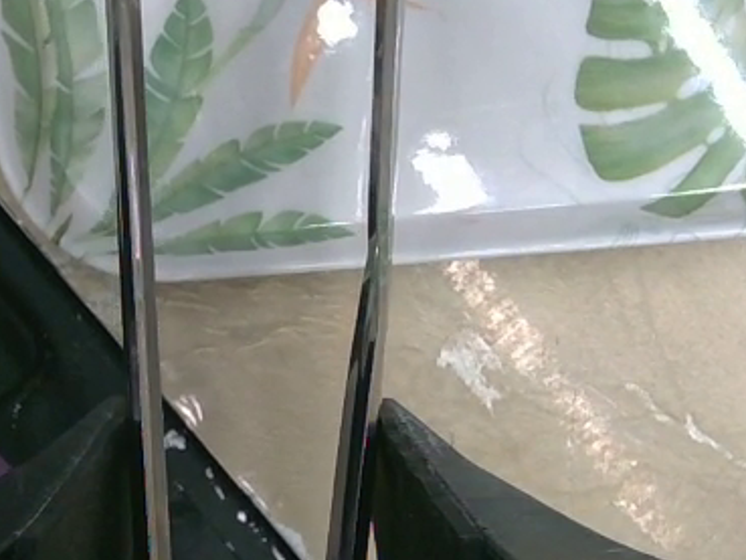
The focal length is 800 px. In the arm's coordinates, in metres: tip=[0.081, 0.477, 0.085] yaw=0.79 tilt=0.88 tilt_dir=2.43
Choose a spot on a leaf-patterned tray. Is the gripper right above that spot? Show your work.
Leaf-patterned tray: at (651, 21)
Where the gripper would land: (277, 388)
Error right in the picture ≈ 0.096 m
Error up in the picture ≈ 0.094 m
Picture right, in the arm's axes = (cos(yaw), sin(yaw)) = (cos(0.79), sin(0.79)) = (0.704, 0.710)
Picture up, in the arm's axes = (-sin(yaw), cos(yaw)) = (-0.710, 0.704)
Move = error right × picture right + error up × picture up = 0.096 × (0.704, 0.710) + 0.094 × (-0.710, 0.704) = (0.001, 0.134) m
Goal = tip + move = (0.081, 0.477) + (0.001, 0.134) = (0.082, 0.611) m
Length of the move = √(0.001² + 0.134²) = 0.134 m
Lined up (within 0.02 m)? 0.134 ≥ 0.02, so no
